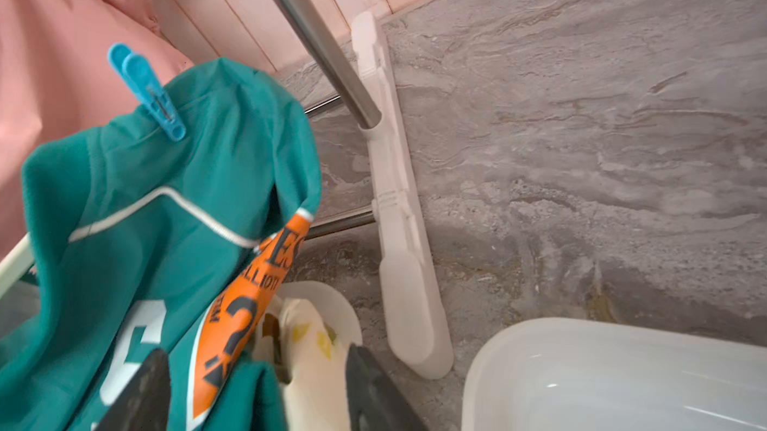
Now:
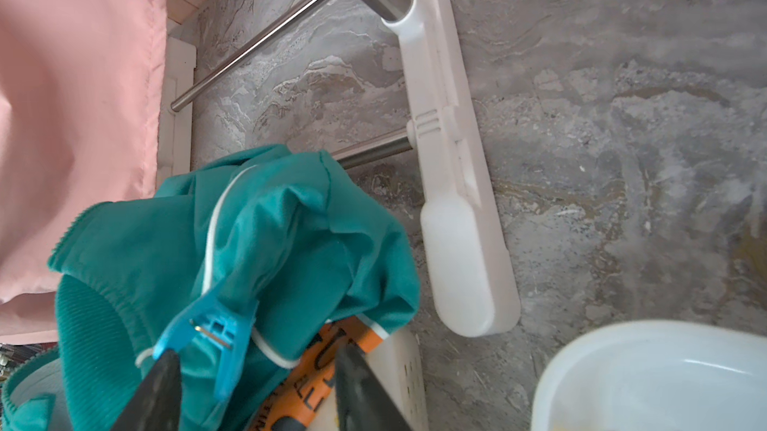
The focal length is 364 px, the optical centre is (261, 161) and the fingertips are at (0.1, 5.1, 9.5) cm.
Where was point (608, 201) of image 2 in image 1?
[511, 271]
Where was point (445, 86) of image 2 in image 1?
[400, 177]
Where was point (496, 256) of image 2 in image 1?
[435, 301]
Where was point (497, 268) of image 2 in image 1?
[436, 311]
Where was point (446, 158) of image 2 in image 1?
[400, 225]
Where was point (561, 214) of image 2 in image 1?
[481, 280]
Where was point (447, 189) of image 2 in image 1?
[401, 248]
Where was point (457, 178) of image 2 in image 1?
[408, 240]
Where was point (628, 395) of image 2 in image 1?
[534, 420]
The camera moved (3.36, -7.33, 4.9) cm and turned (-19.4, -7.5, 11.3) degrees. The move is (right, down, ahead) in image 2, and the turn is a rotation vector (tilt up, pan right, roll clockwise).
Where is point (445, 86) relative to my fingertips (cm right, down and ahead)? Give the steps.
In image 1: (400, 177)
Lens distortion: small, but non-square pixels can throw off triangulation
Depth by eye ~ 24.2 cm
Right of the camera ~ 12.3 cm
Down from the camera ~ -4.7 cm
Offset = (right, down, depth) - fingertips = (12.3, -4.7, 24.2) - (0.1, 5.1, 9.5) = (12.2, -9.8, 14.7) cm
Between the fingers? no
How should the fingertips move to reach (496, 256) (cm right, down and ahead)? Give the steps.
In image 1: (435, 301)
Lens distortion: small
With the camera's turn undone = (435, 301) rotated by (19.4, 7.5, -11.3) degrees = (499, 136)
Parallax in y = 136 - 256 = -120 px
Pixels from centre = 136 - 161 = -25 px
Depth = (focal length * move down - pixels from centre * move ahead) / parallax = (364 * (-7.33) - (-25) * 4.9) / (-120) = (-2668.12 - (-122.5)) / (-120) = -2545.62 / (-120) = 21.2 cm
Right of the camera ~ 13.7 cm
Down from the camera ~ 5.2 cm
Offset = (right, down, depth) - fingertips = (13.7, 5.2, 21.2) - (0.1, 5.1, 9.5) = (13.6, 0.1, 11.7) cm
Between the fingers? no
